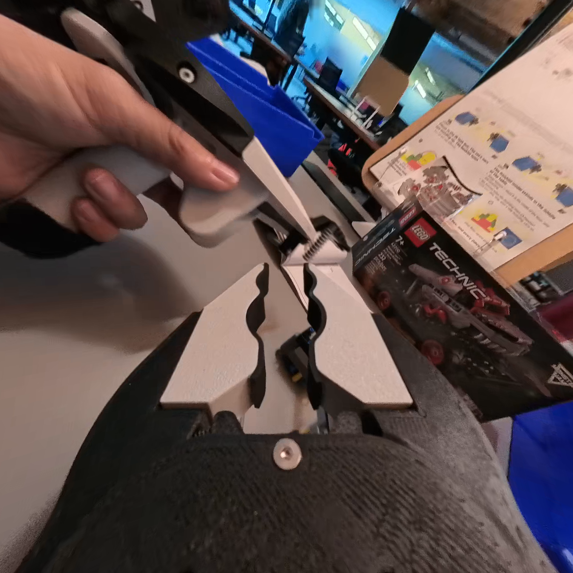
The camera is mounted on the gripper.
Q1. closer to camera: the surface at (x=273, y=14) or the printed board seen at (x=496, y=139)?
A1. printed board seen at (x=496, y=139)

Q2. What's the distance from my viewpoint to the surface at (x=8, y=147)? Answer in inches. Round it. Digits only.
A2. 4

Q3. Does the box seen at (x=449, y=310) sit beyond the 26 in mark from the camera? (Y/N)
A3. N

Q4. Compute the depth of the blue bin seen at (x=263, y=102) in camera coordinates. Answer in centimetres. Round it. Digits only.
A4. 36

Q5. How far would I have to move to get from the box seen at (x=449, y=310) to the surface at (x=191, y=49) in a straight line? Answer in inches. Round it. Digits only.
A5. 24

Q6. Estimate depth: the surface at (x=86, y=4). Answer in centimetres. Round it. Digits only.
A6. 10

